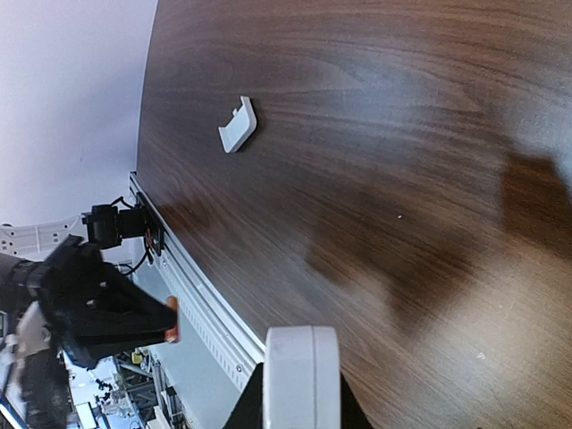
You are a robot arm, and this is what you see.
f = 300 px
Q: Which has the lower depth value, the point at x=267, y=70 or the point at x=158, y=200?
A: The point at x=267, y=70
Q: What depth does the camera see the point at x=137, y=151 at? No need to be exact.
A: ~68 cm
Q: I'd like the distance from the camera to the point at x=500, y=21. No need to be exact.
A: ~11 cm
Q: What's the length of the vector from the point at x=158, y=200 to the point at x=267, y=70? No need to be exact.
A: ~39 cm
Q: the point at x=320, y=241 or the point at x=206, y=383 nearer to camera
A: The point at x=320, y=241
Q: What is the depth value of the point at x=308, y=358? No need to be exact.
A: ~7 cm
